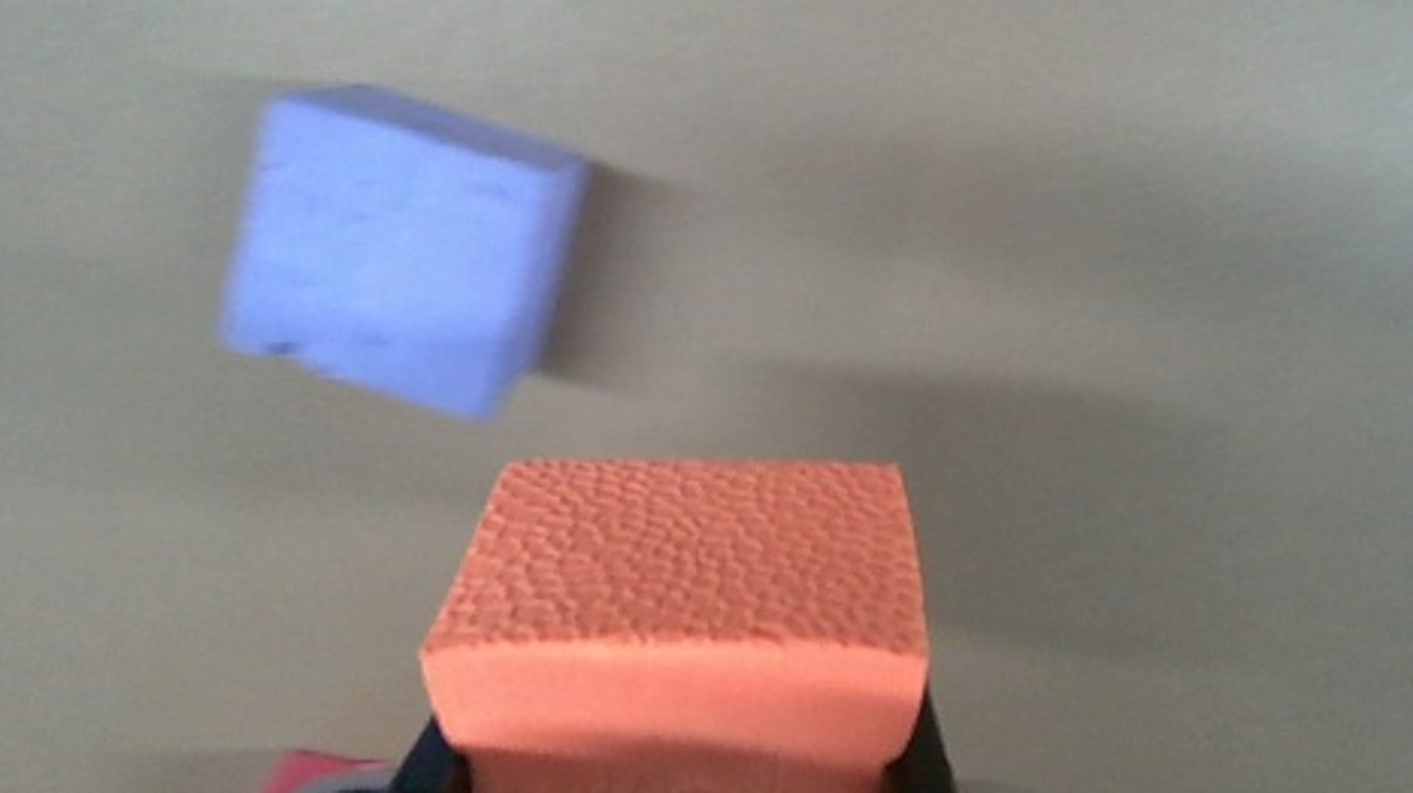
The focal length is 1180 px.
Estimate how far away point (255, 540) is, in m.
0.334
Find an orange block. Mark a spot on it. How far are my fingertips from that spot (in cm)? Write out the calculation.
Where the fingertips would meet: at (692, 765), depth ≈ 16.4 cm
Orange block: at (673, 658), depth ≈ 13.1 cm
Ahead = object depth - fingertip depth = 13.1 - 16.4 = -3.3 cm
Right of the fingertips ≈ 0.0 cm
Down from the fingertips ≈ -2.5 cm
Straight-line distance = √(ahead² + right² + down²) = √((-3.3)² + 0.0² + (-2.5)²) = 4.1 cm
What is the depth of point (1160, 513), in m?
0.332
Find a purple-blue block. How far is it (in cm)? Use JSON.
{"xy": [409, 225], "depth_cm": 25.4}
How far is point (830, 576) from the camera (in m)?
0.145
